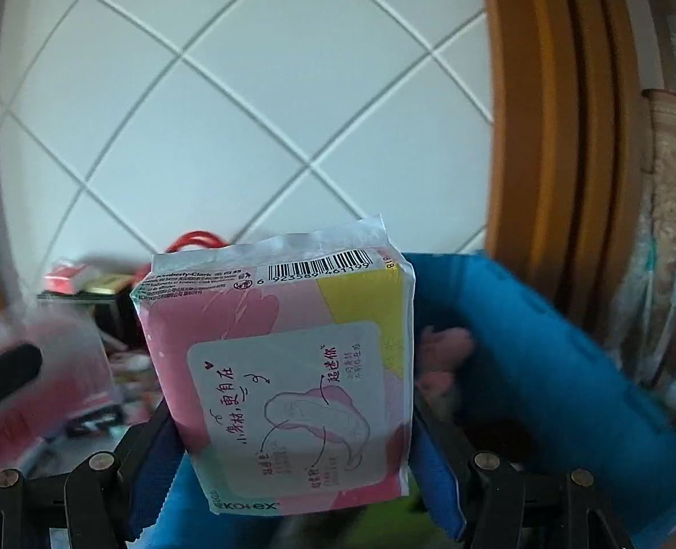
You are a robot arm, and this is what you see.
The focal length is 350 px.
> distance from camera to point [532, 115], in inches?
26.5 inches.
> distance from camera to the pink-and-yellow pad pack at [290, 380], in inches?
3.3 inches.
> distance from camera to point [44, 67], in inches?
23.1 inches.
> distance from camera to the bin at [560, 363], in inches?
14.3 inches.
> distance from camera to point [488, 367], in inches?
21.1 inches.
